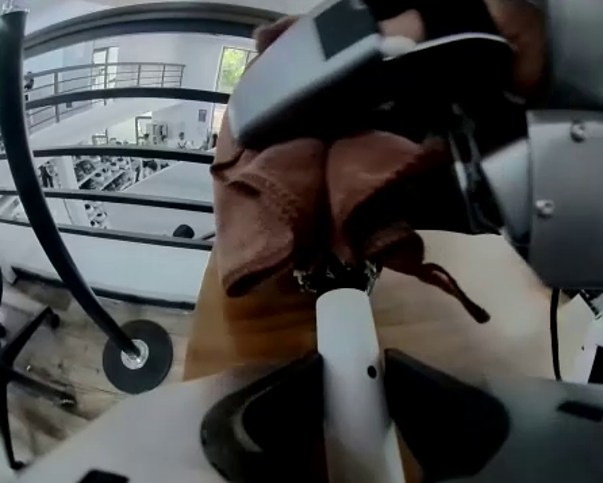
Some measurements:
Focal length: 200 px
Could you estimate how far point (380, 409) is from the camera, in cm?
5.8 cm

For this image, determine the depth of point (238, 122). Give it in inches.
3.7 in

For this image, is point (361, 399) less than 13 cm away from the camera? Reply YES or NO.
YES

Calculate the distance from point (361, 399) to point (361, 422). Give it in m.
0.009 m

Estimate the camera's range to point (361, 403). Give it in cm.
5.9 cm

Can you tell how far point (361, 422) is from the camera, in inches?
2.2 in

